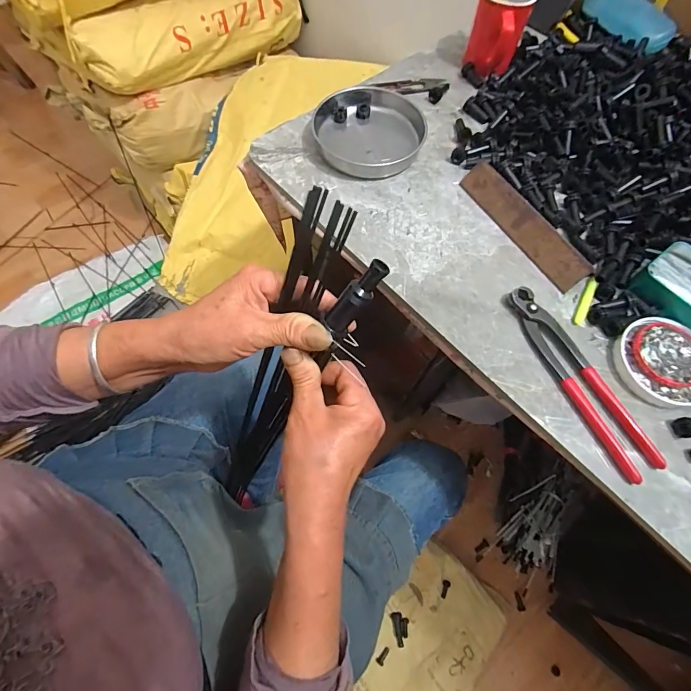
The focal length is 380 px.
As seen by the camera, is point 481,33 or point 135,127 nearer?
point 481,33

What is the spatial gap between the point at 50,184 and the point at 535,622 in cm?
230.2

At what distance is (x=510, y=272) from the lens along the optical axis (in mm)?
421

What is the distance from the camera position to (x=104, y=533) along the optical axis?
0.864ft

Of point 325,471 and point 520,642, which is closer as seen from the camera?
point 325,471

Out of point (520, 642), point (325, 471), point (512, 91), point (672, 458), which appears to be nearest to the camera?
point (325, 471)

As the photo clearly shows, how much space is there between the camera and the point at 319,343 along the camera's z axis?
26.0 cm

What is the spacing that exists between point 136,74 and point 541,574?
155.5 cm

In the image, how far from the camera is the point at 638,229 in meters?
0.430

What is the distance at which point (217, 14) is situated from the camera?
95.0 cm

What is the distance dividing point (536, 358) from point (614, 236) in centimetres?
18.9

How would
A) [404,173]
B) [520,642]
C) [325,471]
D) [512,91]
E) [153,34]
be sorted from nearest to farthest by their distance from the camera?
[325,471]
[404,173]
[512,91]
[153,34]
[520,642]

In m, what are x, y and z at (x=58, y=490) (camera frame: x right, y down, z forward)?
(-0.205, 0.104, 0.270)

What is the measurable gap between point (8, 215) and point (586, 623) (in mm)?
2316

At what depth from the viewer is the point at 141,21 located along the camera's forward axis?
86.4 cm

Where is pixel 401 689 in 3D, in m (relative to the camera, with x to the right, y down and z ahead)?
(0.133, 0.809, 0.888)

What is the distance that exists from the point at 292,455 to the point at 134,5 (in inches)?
45.30

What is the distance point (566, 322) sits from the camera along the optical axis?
397 mm

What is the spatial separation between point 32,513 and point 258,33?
4.150ft

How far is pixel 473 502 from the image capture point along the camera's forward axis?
1.093 metres

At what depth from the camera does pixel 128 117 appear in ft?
3.165

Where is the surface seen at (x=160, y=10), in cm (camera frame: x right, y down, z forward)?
(-43.6, -78.7, 88.7)

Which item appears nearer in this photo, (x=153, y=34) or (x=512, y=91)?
(x=512, y=91)
